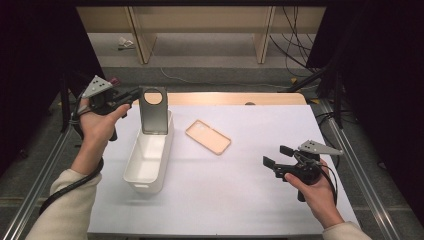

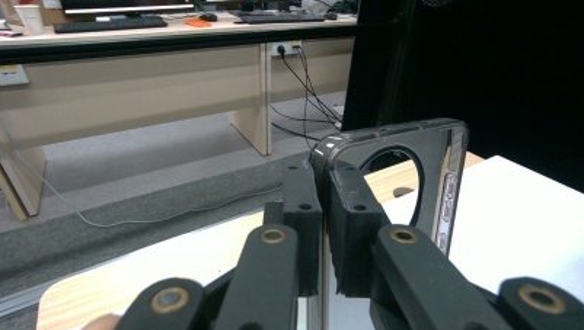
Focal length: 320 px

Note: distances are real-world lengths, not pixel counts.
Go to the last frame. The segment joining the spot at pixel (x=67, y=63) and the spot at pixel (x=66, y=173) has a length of 0.78 m.
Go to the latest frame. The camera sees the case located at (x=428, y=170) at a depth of 0.16 m.
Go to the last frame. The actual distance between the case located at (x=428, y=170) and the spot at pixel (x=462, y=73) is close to 1.27 m.
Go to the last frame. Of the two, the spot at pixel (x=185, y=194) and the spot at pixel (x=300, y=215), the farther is the spot at pixel (x=185, y=194).
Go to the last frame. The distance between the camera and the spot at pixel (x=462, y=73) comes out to 1.22 m.
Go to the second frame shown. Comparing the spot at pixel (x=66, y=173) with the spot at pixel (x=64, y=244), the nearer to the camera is the spot at pixel (x=64, y=244).
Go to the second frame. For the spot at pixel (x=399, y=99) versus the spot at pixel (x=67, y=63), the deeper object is the spot at pixel (x=399, y=99).
